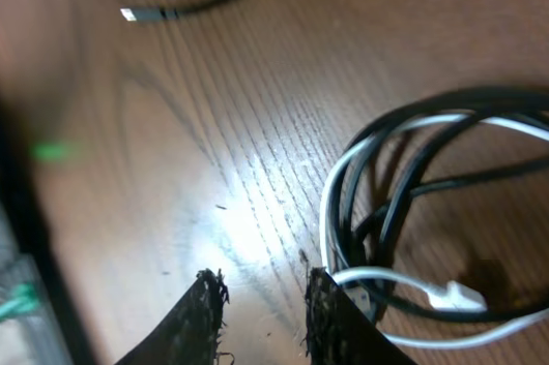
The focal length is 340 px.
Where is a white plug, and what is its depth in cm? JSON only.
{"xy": [462, 299], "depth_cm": 12.5}
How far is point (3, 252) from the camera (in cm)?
29.3
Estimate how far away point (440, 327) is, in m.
0.147
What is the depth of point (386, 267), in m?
0.156
